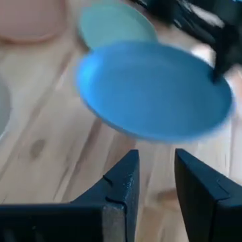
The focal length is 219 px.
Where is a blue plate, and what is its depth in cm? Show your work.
Pixel: (153, 91)
Edge pixels: (80, 65), (226, 117)
Apparent size = √((226 − 80)² + (117 − 65)²) = 155 px
True size ≈ 18.8 cm
Depth = focal length × true size ÷ apparent size = 219 × 18.8 ÷ 155 = 26.6 cm
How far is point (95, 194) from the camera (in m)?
0.062
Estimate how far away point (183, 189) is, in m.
0.090
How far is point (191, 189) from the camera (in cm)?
8.0
